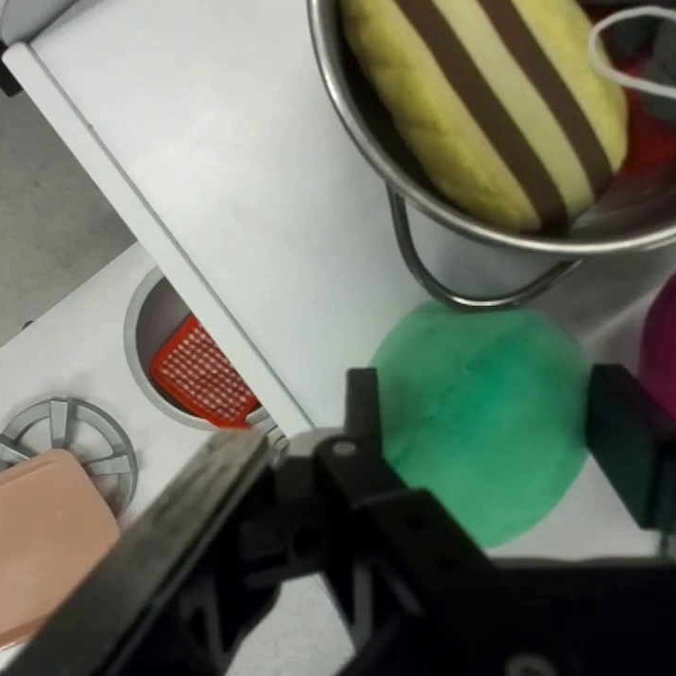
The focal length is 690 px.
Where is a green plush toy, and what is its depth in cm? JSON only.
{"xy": [481, 450], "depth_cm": 15.7}
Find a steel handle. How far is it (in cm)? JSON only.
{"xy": [483, 302], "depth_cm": 17.9}
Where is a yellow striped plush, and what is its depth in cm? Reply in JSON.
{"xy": [492, 123], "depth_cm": 15.8}
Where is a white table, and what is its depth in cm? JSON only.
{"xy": [219, 169], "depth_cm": 21.5}
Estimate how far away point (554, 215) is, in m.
0.164
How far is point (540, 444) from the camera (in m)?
0.158
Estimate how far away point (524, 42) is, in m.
0.156
